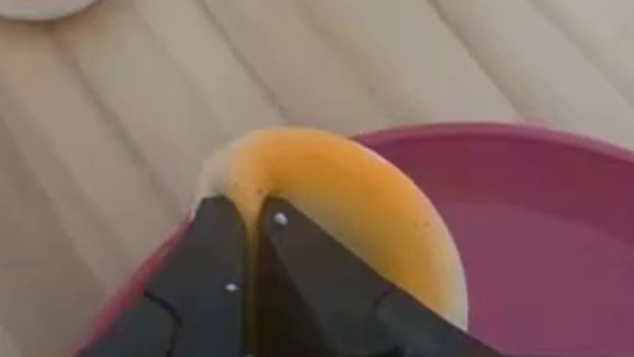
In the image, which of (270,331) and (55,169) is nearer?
(270,331)

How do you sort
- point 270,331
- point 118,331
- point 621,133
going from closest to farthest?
point 118,331, point 270,331, point 621,133

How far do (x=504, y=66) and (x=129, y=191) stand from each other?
0.106 meters

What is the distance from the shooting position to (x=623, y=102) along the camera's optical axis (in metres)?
0.212

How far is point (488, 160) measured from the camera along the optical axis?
173 millimetres

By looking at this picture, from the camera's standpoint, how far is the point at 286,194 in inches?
4.56

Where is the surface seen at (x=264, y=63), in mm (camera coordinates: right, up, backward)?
(-14, 30, -190)

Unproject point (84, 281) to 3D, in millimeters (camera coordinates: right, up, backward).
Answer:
(-52, -24, -161)

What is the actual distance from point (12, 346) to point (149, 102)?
66 mm

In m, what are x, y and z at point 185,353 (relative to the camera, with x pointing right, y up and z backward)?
(-0.011, -0.015, -0.063)

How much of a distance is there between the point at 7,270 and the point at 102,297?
0.073 ft

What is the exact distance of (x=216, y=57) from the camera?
18.7 centimetres

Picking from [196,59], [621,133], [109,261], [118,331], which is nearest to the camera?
[118,331]

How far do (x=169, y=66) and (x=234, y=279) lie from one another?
11.5 cm

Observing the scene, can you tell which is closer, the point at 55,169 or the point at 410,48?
the point at 55,169

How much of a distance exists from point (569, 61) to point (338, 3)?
0.064 metres

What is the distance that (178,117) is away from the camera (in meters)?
0.179

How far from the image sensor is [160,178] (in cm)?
17.3

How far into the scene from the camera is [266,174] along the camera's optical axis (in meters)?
0.115

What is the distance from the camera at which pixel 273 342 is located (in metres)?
0.087

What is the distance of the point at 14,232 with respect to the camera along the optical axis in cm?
16.1

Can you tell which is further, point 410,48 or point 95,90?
point 410,48

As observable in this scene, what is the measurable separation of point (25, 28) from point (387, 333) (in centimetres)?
14.3
